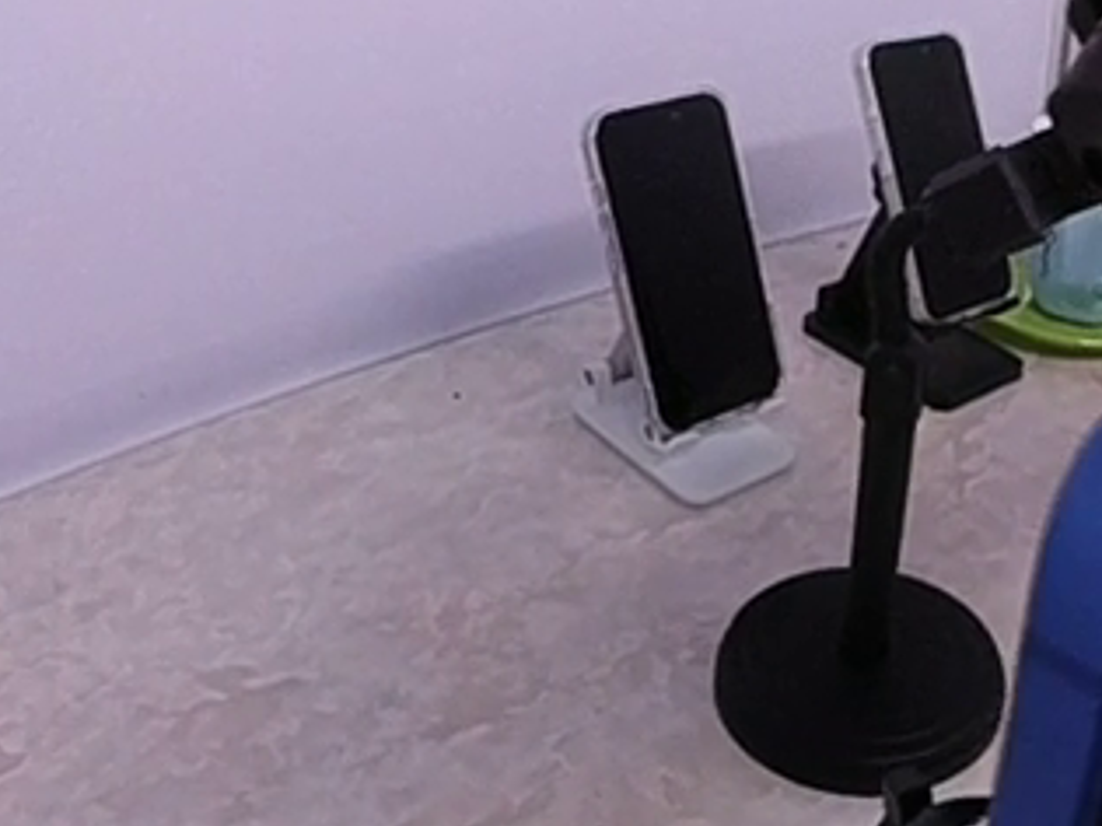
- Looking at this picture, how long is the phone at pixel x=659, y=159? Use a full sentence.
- Judging from the image, the phone at pixel x=659, y=159 is about 14.4 cm long.
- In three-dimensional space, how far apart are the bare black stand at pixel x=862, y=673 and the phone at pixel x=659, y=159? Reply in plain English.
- Straight-line distance, the bare black stand at pixel x=862, y=673 to the phone at pixel x=659, y=159: 23.7 cm.
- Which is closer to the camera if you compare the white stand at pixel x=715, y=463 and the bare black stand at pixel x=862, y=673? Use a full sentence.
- Of the white stand at pixel x=715, y=463 and the bare black stand at pixel x=862, y=673, the shallower in depth is the bare black stand.
